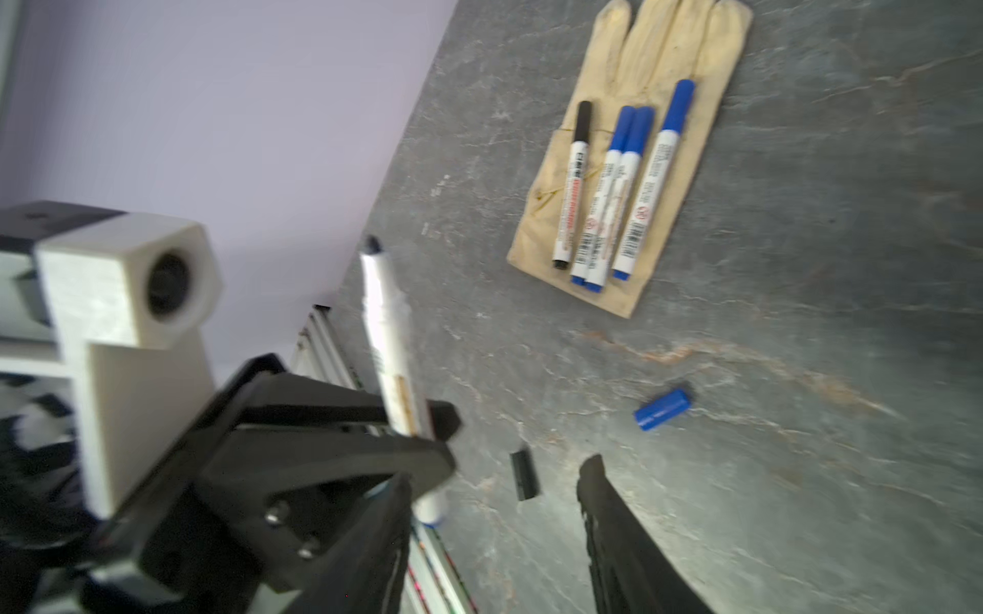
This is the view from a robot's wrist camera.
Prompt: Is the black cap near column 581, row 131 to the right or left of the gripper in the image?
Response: Right.

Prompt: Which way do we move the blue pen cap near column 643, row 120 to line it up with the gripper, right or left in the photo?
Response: Left.

